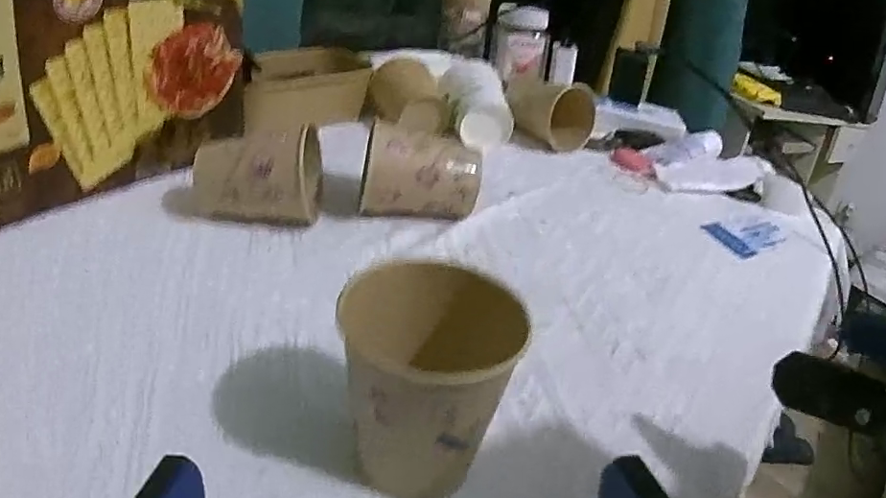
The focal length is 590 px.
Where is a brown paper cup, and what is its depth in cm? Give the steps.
Position in the image: (264, 176)
Edge pixels: (257, 133), (257, 220)
Apparent size = 220 - 133 = 87 px
Physical size: about 6.2 cm
Depth = focal length * physical size / apparent size = 590 * 6.2 / 87 = 42.0 cm
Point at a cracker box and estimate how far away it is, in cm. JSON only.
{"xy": [46, 50], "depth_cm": 35.2}
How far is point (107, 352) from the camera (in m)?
0.30
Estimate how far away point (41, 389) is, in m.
0.27
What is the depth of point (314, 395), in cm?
29.5
